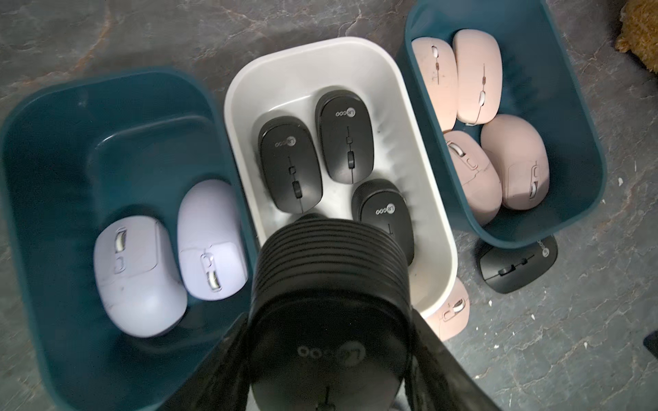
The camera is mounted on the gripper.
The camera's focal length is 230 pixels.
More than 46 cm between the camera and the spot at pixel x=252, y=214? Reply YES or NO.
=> NO
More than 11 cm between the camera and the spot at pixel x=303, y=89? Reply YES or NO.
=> YES
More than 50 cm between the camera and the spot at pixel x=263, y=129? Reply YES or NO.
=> NO
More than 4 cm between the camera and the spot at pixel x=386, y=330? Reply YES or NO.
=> YES
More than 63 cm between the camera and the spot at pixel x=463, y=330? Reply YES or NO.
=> NO
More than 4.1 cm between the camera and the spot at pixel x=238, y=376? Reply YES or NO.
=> YES
